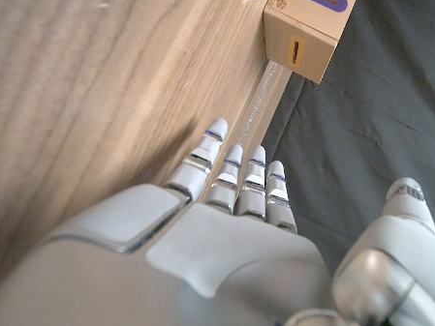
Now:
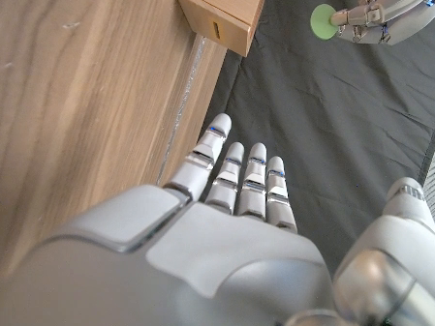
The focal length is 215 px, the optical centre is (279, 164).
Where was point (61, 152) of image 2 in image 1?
[132, 147]
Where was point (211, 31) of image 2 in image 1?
[288, 54]
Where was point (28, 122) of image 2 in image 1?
[107, 93]
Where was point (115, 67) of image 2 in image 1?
[203, 64]
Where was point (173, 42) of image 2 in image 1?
[252, 62]
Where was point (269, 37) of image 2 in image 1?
[325, 80]
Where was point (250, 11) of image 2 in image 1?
[338, 26]
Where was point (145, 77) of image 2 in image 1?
[224, 89]
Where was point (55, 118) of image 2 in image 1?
[136, 100]
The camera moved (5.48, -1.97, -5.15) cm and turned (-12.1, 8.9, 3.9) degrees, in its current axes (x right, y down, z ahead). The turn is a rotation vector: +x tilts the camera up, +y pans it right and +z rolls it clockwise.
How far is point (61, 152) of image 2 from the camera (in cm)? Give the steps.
In image 1: (132, 147)
Lens distortion: small
Corrected for the turn = (132, 147) rotated by (12.1, -8.9, -3.9) degrees = (67, 107)
Disparity in y = 107 - 152 = -45 px
Pixels from centre = 107 - 164 = -57 px
Depth = (focal length * move down - pixels from centre * move ahead) / disparity = (215 * (-1.97) - (-57) * (-5.15)) / (-45) = (-423.55 - 293.55) / (-45) = -717.1 / (-45) = 15.9 cm
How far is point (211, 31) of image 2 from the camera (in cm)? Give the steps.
In image 1: (288, 54)
Lens distortion: small, but non-square pixels can throw off triangulation
Depth by eye ~ 30.3 cm
